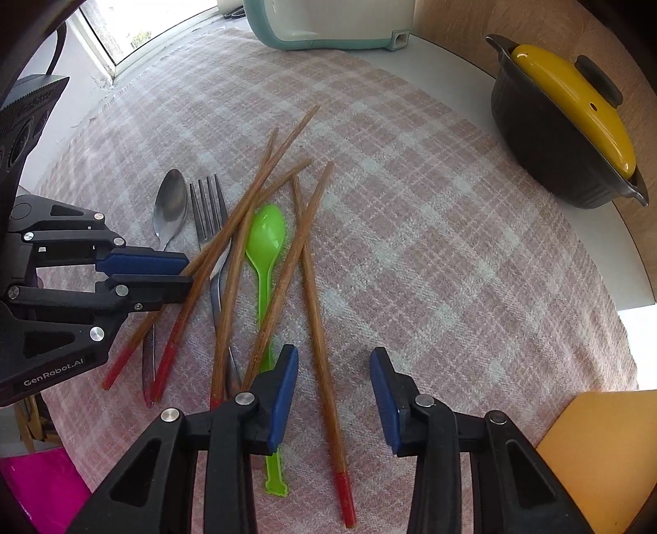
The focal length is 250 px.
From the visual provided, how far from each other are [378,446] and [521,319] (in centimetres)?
11.5

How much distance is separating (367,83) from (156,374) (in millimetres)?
282

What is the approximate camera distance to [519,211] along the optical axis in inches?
5.51

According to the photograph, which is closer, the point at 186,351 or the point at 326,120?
the point at 186,351

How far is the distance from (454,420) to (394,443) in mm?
20

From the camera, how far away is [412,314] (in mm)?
130

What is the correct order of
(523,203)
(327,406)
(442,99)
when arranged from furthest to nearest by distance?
(442,99) → (523,203) → (327,406)

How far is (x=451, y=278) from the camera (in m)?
0.133

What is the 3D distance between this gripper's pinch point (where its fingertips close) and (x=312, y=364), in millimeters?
12

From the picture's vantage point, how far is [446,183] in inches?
5.75

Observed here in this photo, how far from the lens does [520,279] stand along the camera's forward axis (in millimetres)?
130

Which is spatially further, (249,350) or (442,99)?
(442,99)

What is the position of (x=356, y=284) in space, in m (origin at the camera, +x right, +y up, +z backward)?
(0.014, 0.001, -0.135)

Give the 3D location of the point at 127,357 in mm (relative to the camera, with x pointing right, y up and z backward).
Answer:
(-141, -50, -129)

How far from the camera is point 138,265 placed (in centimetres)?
11.0

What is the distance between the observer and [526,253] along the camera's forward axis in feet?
0.439

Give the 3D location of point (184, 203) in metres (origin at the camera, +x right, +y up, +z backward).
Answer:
(-0.101, 0.057, -0.147)

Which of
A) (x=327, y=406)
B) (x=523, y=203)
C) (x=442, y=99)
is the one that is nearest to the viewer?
(x=327, y=406)

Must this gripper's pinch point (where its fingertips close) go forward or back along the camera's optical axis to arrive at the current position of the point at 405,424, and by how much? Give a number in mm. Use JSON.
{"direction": "back", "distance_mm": 61}

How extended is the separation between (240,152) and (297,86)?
0.296 ft

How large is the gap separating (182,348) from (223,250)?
65mm

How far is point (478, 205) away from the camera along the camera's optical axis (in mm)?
142

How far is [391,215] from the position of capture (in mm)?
142

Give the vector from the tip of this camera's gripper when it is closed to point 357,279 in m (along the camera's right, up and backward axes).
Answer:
(0.014, 0.040, -0.007)

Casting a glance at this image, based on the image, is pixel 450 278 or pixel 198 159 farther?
pixel 198 159

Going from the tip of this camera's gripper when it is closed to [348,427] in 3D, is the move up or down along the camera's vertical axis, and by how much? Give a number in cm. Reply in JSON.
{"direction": "down", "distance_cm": 3.9}
